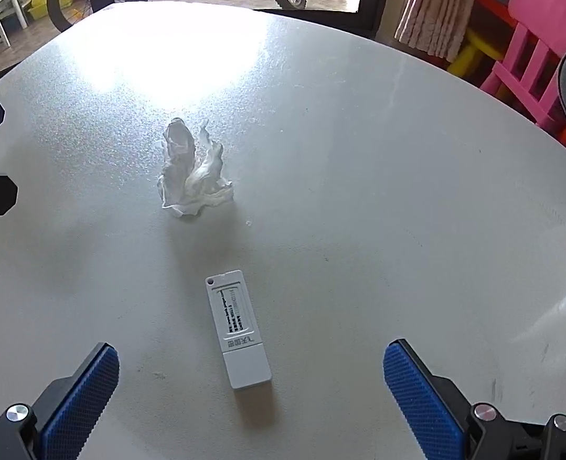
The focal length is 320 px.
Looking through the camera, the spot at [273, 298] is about 6 inches away.
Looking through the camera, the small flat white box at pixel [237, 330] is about 6 inches away.
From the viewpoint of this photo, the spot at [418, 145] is 9 inches away.
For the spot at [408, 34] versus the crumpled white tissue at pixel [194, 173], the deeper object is the spot at [408, 34].
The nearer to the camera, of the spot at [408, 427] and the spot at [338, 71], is the spot at [408, 427].
